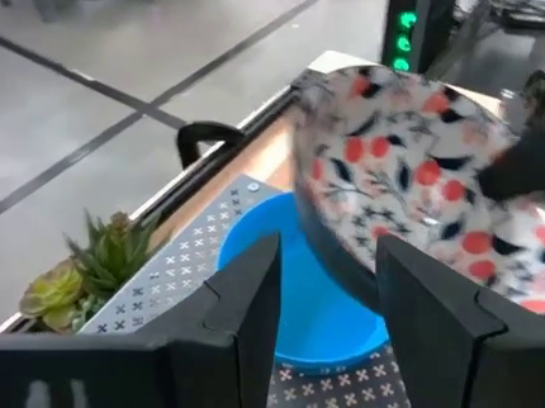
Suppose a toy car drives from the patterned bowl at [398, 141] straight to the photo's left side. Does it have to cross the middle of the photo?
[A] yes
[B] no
A
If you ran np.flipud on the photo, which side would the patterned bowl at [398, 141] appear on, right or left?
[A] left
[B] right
B
